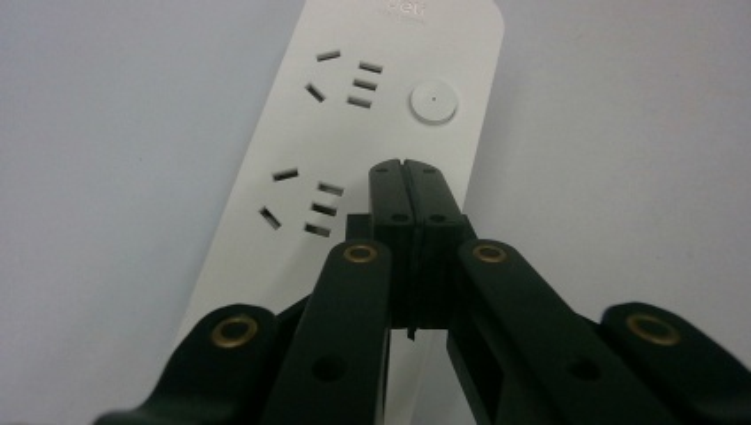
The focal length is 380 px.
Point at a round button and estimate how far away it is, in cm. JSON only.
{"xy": [434, 101], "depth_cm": 11.8}
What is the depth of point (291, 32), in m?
0.161
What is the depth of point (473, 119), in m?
0.118
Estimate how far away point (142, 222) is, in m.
0.142
